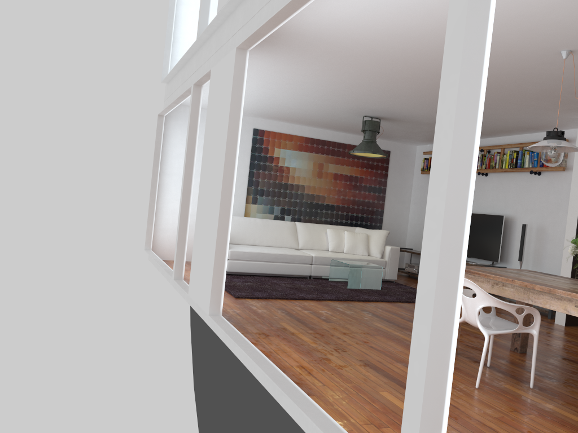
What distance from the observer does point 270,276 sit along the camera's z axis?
731cm

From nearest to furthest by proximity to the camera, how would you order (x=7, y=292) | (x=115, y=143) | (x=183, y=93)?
(x=183, y=93) < (x=7, y=292) < (x=115, y=143)

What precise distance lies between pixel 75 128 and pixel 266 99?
369 centimetres

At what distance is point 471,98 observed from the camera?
1.53 meters

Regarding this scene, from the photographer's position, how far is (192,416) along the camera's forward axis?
26.2 ft

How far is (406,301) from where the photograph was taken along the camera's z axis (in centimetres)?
644

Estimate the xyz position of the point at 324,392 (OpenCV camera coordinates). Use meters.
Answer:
(0.21, 1.05, 2.99)

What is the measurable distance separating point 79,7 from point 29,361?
5.49 m

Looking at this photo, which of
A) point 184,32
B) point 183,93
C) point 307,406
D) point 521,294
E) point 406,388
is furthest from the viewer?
point 184,32

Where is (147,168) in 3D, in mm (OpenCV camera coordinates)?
(-2647, -900, 9332)

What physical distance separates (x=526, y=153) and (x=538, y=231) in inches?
44.1

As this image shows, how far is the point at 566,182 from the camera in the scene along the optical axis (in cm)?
672

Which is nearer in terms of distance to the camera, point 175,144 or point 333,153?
point 175,144

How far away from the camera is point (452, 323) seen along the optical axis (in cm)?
155

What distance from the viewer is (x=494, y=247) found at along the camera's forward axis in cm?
752

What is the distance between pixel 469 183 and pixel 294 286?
5.21 m

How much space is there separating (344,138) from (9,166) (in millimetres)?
5548

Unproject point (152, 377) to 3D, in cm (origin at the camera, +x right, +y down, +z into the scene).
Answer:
(-222, 263, 817)

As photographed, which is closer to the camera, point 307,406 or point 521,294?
point 307,406

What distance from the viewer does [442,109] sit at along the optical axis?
5.12 ft

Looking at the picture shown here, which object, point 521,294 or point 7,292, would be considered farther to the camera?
point 7,292

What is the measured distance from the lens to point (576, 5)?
3.09 m

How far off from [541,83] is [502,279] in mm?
2254
